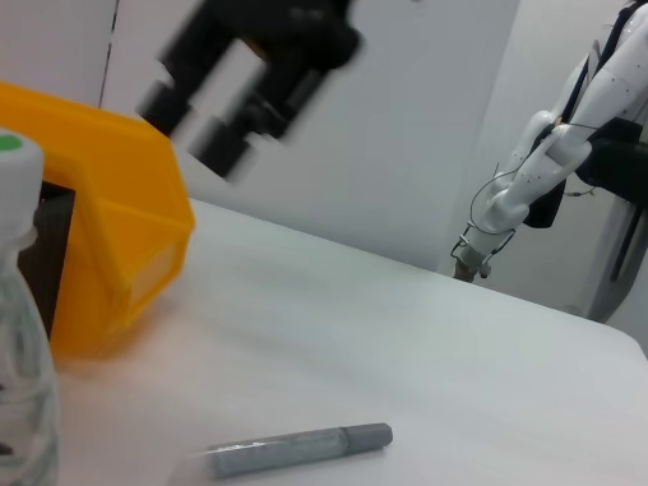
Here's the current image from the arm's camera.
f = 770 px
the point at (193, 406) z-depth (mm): 427
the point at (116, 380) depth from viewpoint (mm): 433
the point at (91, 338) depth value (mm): 422
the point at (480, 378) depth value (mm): 566
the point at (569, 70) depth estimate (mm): 2550
